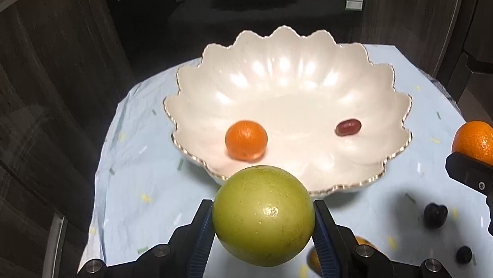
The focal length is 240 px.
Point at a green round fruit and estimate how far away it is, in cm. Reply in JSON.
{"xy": [264, 214], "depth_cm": 9.2}
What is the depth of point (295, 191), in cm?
9.8
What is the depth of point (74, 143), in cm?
35.7
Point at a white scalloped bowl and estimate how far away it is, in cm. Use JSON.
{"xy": [294, 84], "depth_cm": 35.1}
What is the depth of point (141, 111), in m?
0.339
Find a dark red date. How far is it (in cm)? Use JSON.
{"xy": [350, 126], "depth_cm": 27.6}
